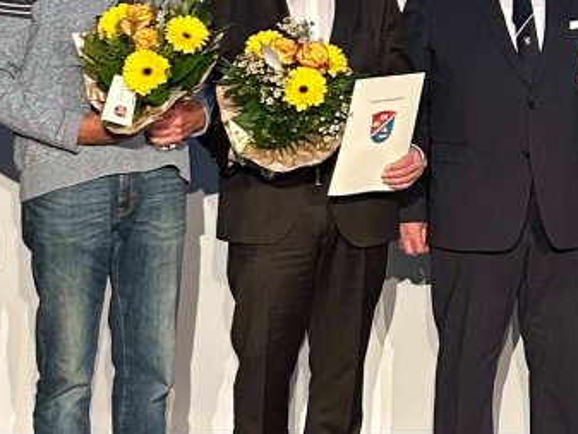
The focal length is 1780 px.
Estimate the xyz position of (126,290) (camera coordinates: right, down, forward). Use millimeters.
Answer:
(-447, 202, 4895)

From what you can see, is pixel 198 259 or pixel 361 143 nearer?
pixel 361 143

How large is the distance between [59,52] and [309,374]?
156cm

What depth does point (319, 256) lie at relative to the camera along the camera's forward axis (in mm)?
5109

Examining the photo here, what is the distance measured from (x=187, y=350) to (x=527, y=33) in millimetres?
1610

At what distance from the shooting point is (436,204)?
5263mm

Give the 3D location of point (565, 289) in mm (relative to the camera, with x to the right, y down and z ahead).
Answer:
(820, 214, 5274)

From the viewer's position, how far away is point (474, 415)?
530cm

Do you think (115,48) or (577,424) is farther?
(577,424)

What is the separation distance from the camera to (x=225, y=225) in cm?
512

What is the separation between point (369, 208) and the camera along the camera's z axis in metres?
5.08

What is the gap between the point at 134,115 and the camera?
4495 millimetres

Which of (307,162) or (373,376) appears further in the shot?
(373,376)

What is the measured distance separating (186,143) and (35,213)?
45 cm

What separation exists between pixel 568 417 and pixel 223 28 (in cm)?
158

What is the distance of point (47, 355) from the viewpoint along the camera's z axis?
4.84 m

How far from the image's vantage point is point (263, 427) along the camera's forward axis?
5.18 metres

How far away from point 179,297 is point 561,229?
116 centimetres

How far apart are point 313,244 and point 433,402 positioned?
1.02m

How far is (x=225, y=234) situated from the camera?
16.8 feet

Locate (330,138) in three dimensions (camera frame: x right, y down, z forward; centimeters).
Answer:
(11, -21, 475)
